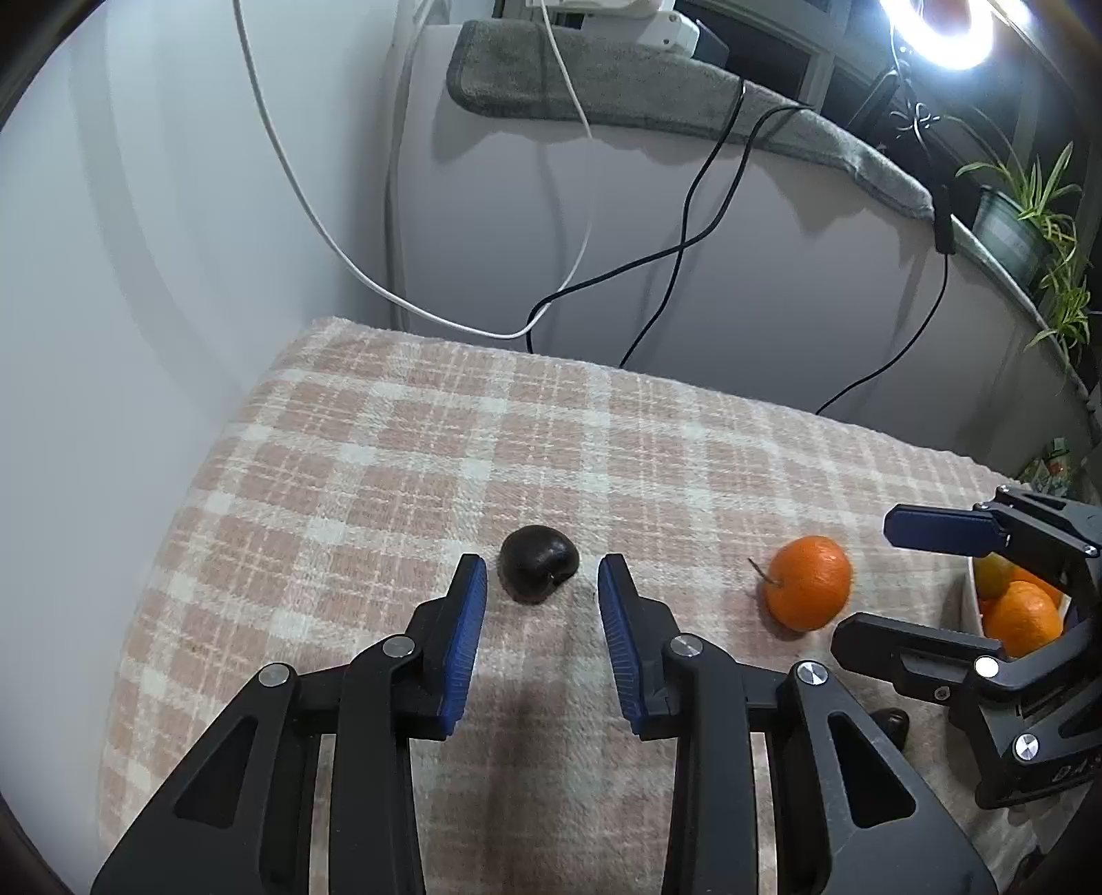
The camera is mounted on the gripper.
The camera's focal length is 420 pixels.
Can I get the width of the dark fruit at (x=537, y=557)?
0.025 m
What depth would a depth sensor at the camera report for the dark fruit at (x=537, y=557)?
0.129 m
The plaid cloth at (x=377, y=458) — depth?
0.163 m
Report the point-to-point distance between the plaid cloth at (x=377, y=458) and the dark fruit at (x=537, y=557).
0.081 m
